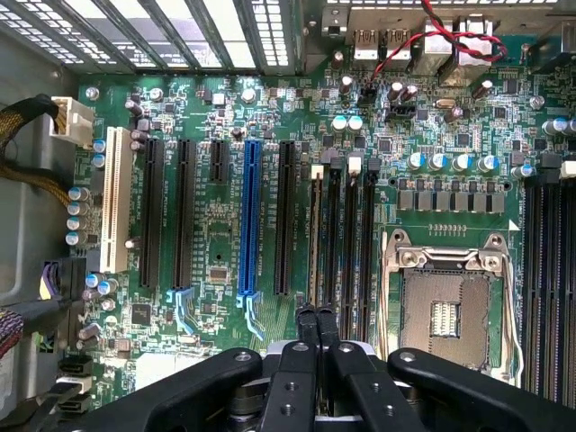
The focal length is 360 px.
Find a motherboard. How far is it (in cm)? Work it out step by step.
Position in the image: (250, 198)
Endpoints: (81, 233), (533, 210)
Size in pixels = sqrt((533 - 81)^2 + (233 - 210)^2) = 453 px
Actual size ≈ 27.1 cm
Distance from the camera = focal length * actual size / size in pixels = 360 * 27.1 / 453 = 21.5 cm
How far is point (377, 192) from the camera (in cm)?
21.0
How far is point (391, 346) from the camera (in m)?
0.20
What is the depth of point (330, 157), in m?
0.21
